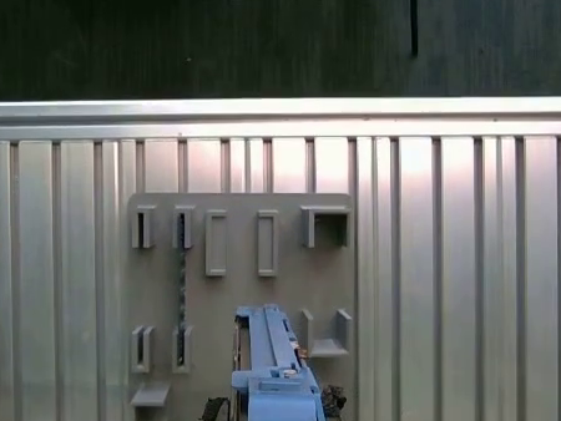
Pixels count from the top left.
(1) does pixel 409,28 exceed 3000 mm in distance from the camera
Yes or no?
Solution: no
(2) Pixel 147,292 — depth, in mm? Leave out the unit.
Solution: 444
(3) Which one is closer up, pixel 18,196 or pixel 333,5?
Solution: pixel 18,196
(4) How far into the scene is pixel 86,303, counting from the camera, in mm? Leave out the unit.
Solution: 445
